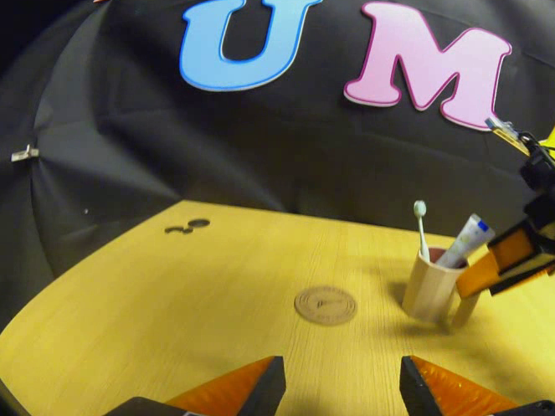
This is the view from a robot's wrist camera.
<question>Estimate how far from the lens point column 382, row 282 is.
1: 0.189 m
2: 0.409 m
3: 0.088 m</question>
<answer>2: 0.409 m</answer>
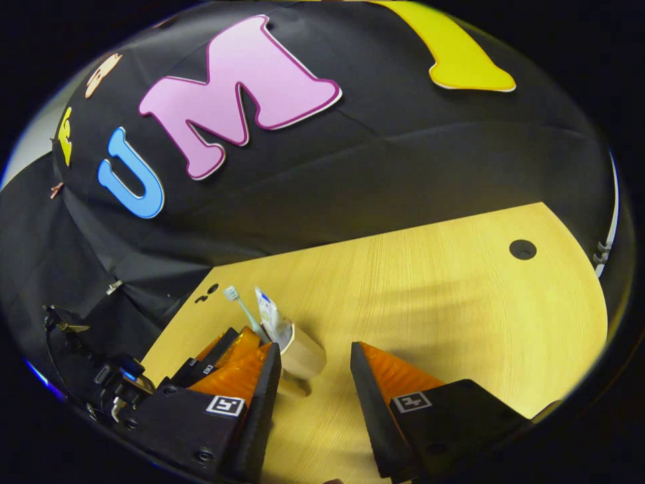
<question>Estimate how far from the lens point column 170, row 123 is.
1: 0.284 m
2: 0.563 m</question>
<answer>1: 0.284 m</answer>
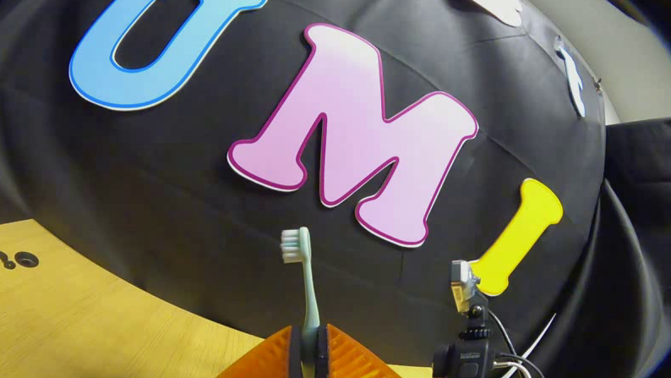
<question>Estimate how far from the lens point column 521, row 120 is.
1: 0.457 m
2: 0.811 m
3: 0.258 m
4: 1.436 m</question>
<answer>1: 0.457 m</answer>
